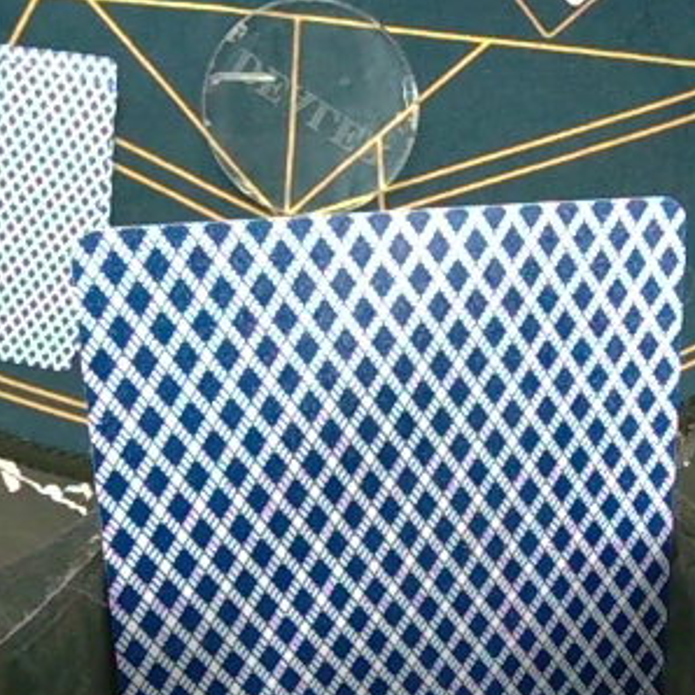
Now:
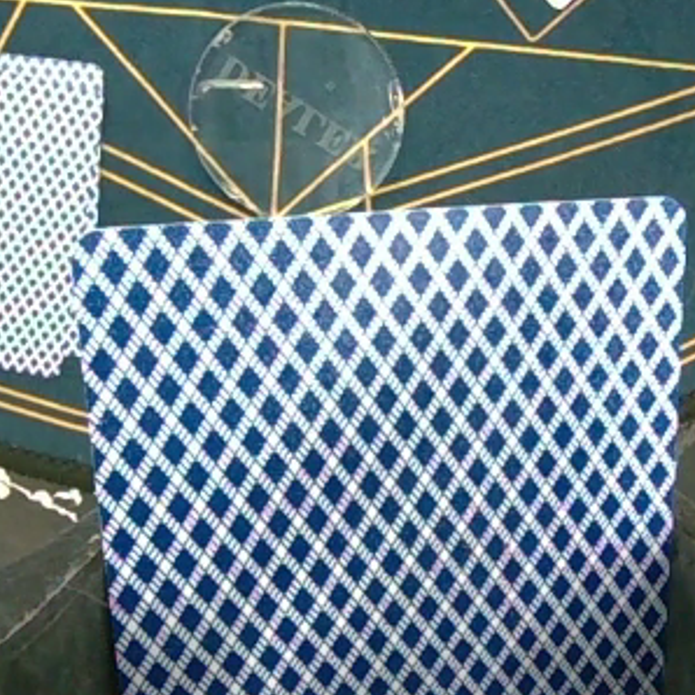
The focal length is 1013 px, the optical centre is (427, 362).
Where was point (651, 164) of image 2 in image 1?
[667, 162]
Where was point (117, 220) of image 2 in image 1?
[126, 216]
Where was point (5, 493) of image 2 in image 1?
[16, 486]
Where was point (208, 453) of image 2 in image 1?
moved
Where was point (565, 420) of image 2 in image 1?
moved
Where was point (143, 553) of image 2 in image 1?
on the gripper
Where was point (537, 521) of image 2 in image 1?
moved
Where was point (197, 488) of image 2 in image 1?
moved
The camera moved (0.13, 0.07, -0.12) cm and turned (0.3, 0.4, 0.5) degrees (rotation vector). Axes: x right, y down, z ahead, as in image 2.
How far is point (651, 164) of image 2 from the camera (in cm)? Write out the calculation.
Same point in image 1: (667, 162)
Lens distortion: small
Without the rotation = (667, 162) rotated by (-0.3, -0.4, -0.5) degrees = (658, 166)
Shift in x = 658 - 651 = 7 px, too small to triangulate
Estimated depth ≈ 32.2 cm
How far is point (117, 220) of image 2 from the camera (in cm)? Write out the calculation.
Same point in image 1: (126, 216)
Lens distortion: small
Without the rotation = (126, 216) rotated by (-0.3, -0.4, -0.5) degrees = (117, 224)
Shift in y = 224 - 220 = 4 px, too small to triangulate
Estimated depth ≈ 30.3 cm
